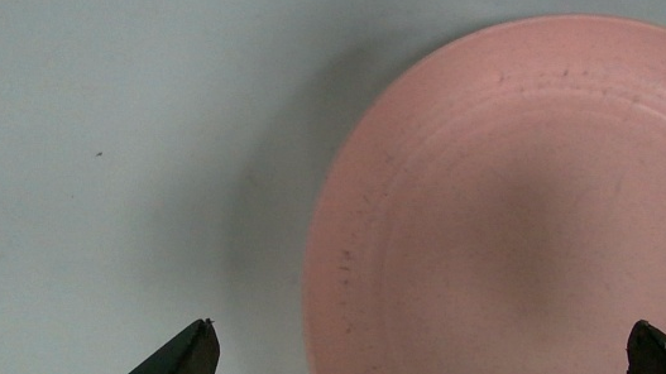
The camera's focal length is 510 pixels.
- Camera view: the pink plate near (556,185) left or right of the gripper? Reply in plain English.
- With the gripper as reference, the pink plate near (556,185) sits to the right.
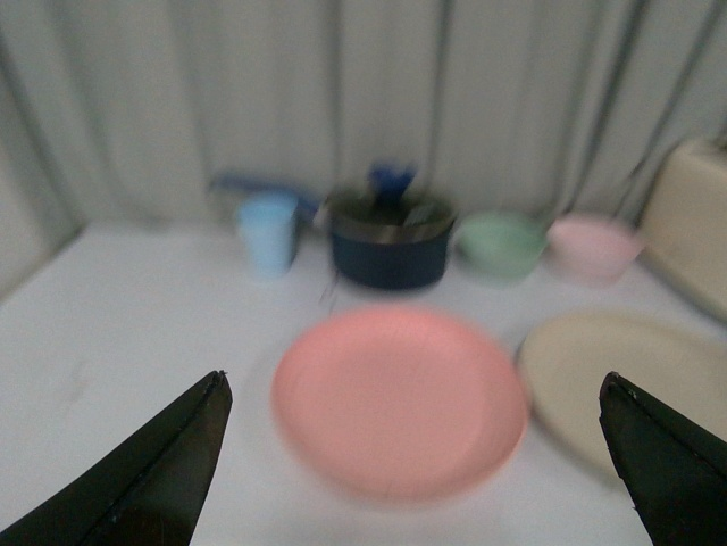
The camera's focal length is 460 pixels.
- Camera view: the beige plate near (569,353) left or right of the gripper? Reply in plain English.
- With the gripper as reference, the beige plate near (569,353) sits to the right.
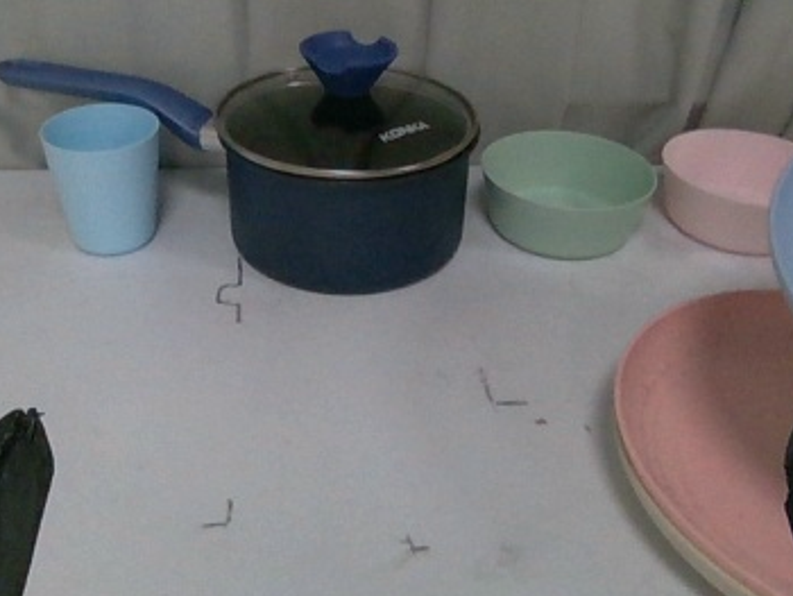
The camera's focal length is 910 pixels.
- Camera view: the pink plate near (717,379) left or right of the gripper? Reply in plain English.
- With the gripper as reference, the pink plate near (717,379) sits to the right.
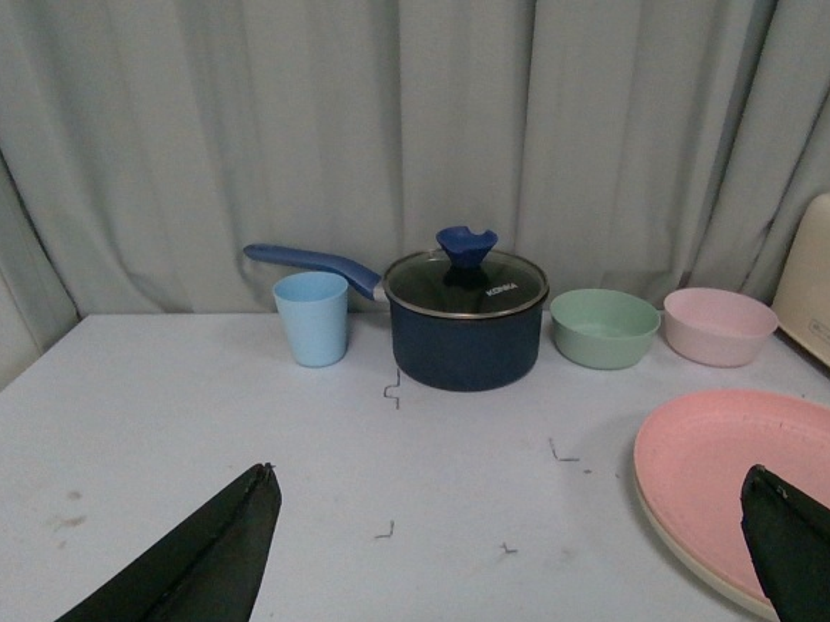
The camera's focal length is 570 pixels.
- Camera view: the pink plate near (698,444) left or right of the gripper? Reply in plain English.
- With the gripper as reference, the pink plate near (698,444) sits to the right.
